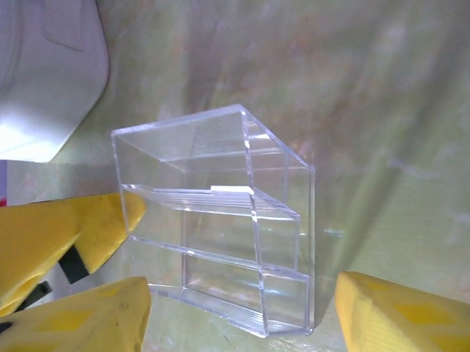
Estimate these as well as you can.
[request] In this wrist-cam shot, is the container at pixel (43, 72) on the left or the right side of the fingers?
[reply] Left
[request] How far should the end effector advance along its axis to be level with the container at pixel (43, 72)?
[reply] 8.3 in
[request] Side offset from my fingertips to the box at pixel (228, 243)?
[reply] Left 0.3 in
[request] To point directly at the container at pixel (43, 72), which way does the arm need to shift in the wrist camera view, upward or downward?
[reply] Up
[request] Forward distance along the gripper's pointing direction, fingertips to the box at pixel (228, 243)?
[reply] 3.6 in
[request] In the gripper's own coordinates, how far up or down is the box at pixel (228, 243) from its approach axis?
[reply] Down 2.1 in
